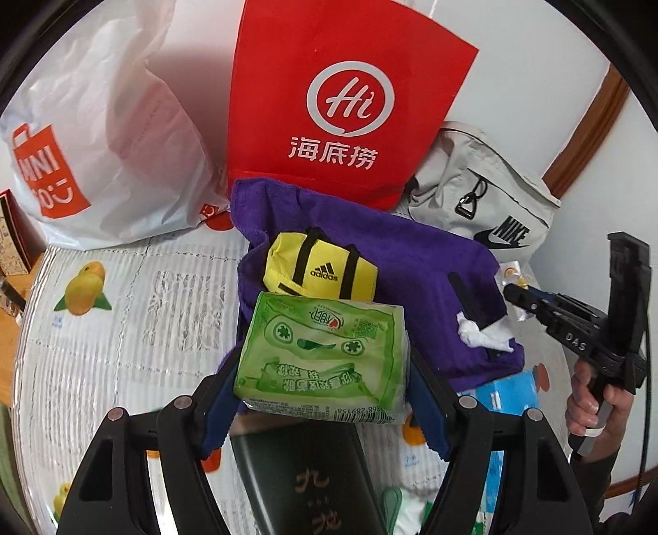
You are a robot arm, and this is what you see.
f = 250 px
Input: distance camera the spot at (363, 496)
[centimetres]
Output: 11.6 cm
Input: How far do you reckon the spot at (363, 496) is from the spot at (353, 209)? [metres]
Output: 0.280 m
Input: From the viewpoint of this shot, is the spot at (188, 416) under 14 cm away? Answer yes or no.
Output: yes
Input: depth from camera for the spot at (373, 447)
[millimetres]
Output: 191 mm
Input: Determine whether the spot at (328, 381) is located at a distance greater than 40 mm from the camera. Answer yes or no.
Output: yes
